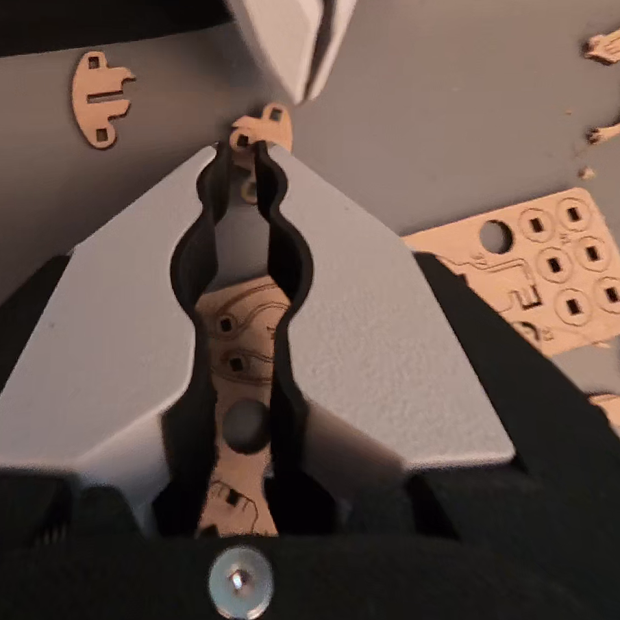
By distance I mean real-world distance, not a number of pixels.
The Euclidean distance from pixel 499,544 to pixel 18,455 measures 0.05 m.
The straight-line distance between pixel 442,271 and pixel 28,301 is 0.07 m.
Relative to the camera, pixel 547,246 sits at a depth of 0.17 m.
From pixel 443,186 to pixel 547,246 it is 0.03 m.
From the lens, pixel 443,186 is about 0.16 m away.
